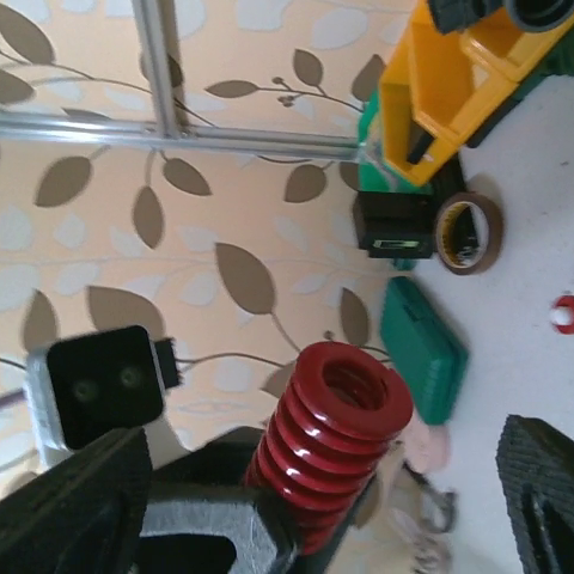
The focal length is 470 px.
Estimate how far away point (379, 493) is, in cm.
75.6
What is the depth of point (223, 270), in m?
0.80
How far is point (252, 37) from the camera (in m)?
0.63
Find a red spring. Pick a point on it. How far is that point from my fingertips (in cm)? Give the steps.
Where the fingertips would meet: at (315, 445), depth ≈ 9.6 cm
Red spring: at (344, 405), depth ≈ 10.6 cm
Ahead = object depth - fingertip depth = 10.6 - 9.6 = 1.0 cm
Right of the fingertips ≈ 0.7 cm
Down from the fingertips ≈ -0.5 cm
Total distance = √(ahead² + right² + down²) = √(1.0² + 0.7² + (-0.5)²) = 1.3 cm
